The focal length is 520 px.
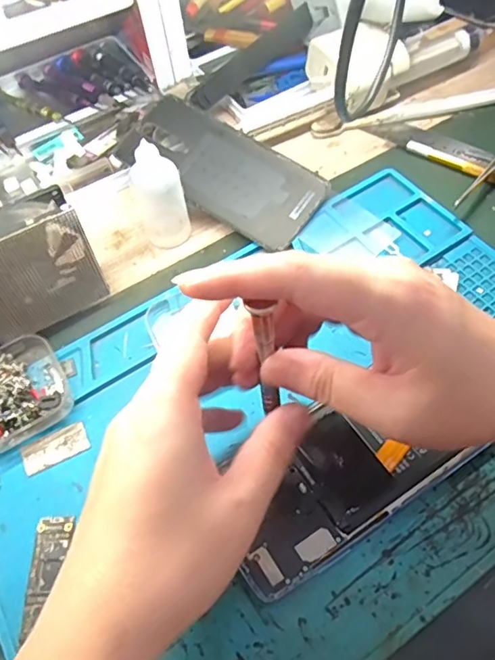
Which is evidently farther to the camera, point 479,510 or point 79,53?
point 79,53

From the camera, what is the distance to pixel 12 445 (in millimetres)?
309

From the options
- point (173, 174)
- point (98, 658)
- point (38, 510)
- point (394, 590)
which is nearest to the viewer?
point (98, 658)

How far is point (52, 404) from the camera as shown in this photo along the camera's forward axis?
1.038 feet

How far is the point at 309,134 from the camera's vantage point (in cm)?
45.1

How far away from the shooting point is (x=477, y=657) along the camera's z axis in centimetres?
24.3

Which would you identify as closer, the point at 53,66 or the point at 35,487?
the point at 35,487

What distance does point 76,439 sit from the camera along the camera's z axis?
310 millimetres

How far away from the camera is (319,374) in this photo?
221 millimetres

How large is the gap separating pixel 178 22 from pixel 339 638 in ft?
1.598

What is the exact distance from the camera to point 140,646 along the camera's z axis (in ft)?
0.577

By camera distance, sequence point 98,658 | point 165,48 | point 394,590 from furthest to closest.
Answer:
point 165,48, point 394,590, point 98,658

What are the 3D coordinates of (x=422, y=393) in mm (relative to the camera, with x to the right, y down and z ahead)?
(67, 24, 198)

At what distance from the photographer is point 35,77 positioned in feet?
1.692

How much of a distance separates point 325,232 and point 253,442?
0.209 metres

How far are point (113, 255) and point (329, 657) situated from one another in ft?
0.978

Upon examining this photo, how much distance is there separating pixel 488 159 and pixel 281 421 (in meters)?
0.313

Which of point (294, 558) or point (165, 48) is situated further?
point (165, 48)

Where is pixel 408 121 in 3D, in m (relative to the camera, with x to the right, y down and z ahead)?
(0.140, -0.182, 0.452)

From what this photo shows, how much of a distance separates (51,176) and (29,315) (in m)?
0.153

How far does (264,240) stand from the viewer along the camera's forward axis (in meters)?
0.379

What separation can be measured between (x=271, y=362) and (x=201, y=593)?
9.4 centimetres

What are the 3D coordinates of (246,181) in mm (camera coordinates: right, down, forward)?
(-1, -115, 401)
